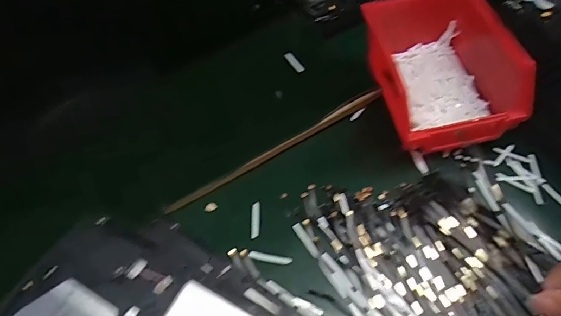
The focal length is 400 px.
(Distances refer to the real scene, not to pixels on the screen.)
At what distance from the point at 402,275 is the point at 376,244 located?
0.029m

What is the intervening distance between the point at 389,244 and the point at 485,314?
0.079 metres

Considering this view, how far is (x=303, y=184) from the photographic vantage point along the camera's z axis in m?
0.346

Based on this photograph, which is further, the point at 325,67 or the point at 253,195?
the point at 325,67

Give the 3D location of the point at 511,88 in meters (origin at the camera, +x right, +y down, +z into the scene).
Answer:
(0.196, -0.058, 0.339)

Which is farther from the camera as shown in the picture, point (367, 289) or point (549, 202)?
point (549, 202)

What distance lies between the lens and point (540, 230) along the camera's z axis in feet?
1.059

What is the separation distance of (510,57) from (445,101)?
6.6 cm

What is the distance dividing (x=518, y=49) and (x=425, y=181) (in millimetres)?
130

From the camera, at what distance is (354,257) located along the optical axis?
12.02 inches

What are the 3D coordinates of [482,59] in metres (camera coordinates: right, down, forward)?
(0.184, -0.090, 0.365)

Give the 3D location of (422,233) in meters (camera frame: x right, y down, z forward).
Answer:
(0.112, 0.059, 0.315)

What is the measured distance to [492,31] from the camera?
346 mm

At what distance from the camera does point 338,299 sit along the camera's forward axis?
289 millimetres

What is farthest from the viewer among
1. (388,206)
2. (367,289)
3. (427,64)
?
(427,64)

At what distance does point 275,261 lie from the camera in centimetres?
30.5

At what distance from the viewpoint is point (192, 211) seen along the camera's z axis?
0.325 m

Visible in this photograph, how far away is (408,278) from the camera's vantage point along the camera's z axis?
297mm

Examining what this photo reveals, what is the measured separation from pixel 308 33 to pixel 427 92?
146 mm

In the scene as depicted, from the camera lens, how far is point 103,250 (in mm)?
194

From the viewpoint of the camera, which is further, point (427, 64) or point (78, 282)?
point (427, 64)

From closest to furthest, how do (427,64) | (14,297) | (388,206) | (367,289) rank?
1. (14,297)
2. (367,289)
3. (388,206)
4. (427,64)

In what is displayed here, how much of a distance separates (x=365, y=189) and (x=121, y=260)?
0.704ft
